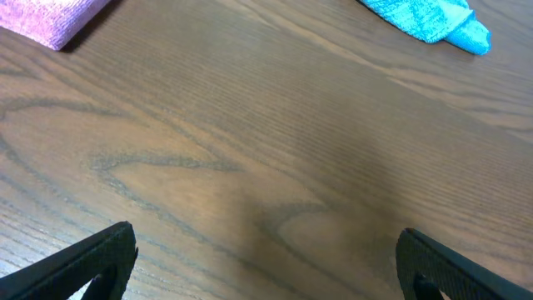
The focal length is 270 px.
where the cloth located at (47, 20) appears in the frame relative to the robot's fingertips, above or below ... above
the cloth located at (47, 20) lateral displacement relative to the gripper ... 19.0 cm to the left
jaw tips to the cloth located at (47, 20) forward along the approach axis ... 18.5 cm
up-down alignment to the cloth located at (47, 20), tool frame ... 7.6 cm up
